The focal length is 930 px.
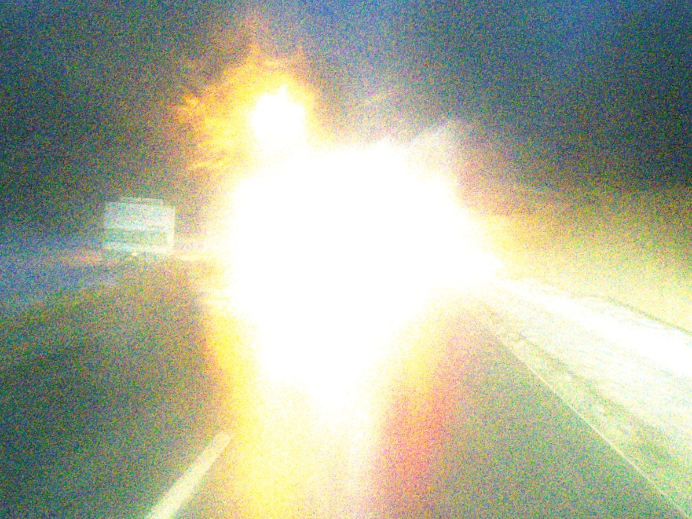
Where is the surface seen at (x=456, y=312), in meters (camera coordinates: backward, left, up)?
(-18.92, -2.24, -1.03)

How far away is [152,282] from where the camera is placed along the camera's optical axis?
78.0 ft

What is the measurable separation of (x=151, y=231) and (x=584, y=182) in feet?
48.5

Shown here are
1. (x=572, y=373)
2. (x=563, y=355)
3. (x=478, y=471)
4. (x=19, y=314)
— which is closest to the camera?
(x=478, y=471)

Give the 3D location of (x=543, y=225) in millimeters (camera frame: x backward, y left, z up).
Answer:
(-27011, -5771, 952)

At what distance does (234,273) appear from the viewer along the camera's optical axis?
103 feet

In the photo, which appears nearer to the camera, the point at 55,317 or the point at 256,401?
the point at 256,401

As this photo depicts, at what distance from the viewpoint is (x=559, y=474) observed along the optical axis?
6.26 metres

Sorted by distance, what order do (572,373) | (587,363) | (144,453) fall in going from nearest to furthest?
(144,453)
(572,373)
(587,363)

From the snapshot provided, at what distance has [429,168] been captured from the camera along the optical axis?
228 ft

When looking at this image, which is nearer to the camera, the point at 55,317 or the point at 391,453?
the point at 391,453

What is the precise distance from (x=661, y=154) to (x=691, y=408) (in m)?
61.8

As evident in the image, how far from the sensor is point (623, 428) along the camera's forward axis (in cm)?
720

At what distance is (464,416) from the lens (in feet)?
27.1

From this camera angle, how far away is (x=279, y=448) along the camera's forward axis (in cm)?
693

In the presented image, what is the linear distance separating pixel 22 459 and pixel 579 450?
3.95 metres

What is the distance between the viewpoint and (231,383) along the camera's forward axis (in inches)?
387

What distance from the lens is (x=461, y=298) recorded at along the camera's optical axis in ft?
77.3

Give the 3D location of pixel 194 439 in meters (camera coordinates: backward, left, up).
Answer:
(-7.14, 1.13, -1.29)

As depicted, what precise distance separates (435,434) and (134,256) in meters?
25.5

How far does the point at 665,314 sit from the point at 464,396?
663cm

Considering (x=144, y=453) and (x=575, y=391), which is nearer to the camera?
(x=144, y=453)

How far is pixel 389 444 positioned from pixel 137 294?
600 inches
